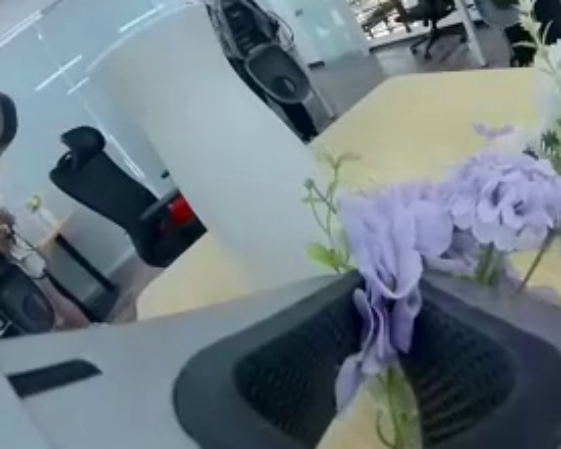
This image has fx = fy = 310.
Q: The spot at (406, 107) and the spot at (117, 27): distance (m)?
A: 3.6
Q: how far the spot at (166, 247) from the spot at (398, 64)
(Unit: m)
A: 2.9
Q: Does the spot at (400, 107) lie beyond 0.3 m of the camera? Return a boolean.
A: True
